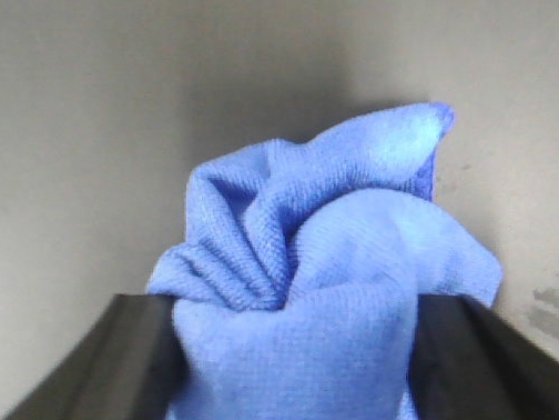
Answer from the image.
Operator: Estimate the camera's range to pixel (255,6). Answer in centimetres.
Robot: Approximately 15.0 cm
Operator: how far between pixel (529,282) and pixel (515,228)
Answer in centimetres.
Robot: Approximately 2.1 cm
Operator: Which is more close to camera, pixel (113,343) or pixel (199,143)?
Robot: Pixel (113,343)
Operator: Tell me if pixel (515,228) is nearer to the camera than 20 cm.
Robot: Yep
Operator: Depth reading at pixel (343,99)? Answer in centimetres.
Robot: Approximately 14.6 cm
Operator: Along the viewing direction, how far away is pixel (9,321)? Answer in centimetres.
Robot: Approximately 16.4 cm
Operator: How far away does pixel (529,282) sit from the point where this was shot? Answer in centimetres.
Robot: Approximately 17.0 cm
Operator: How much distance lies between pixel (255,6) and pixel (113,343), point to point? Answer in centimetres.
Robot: Approximately 9.8 cm
